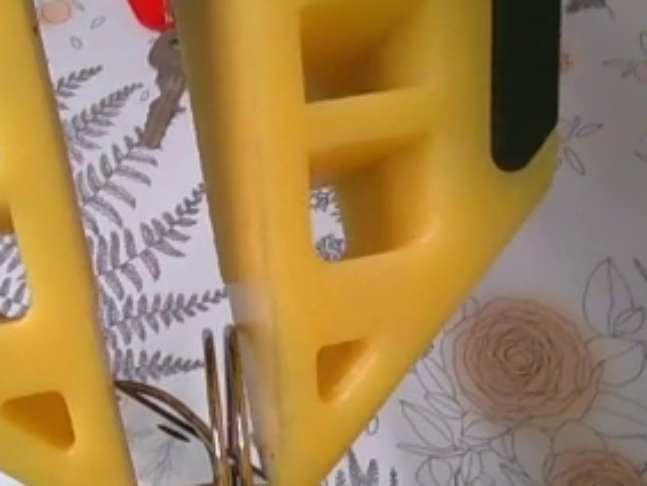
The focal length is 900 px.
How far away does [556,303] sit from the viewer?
27.2cm

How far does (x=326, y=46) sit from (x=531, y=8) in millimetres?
17

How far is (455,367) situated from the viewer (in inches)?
10.27

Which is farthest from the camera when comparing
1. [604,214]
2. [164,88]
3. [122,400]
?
[164,88]

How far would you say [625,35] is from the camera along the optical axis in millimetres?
328

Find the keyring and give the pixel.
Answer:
(228,411)

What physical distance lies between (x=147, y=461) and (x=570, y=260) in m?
0.138

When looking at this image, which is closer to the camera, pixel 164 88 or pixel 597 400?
pixel 597 400

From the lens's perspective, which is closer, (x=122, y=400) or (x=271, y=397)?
(x=271, y=397)

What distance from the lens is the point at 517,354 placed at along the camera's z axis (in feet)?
0.864

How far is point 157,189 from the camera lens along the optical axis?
0.291m

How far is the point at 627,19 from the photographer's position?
332 millimetres

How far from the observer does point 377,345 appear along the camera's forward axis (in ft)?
0.263

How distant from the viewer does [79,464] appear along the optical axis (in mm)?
75

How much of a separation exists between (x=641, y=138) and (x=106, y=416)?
26.4cm

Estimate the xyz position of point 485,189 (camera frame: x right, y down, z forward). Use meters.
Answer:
(0.013, -0.005, 0.077)

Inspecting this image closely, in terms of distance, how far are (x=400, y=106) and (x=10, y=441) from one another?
0.042 meters

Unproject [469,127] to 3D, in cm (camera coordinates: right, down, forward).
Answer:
(1.2, -1.0, 7.4)
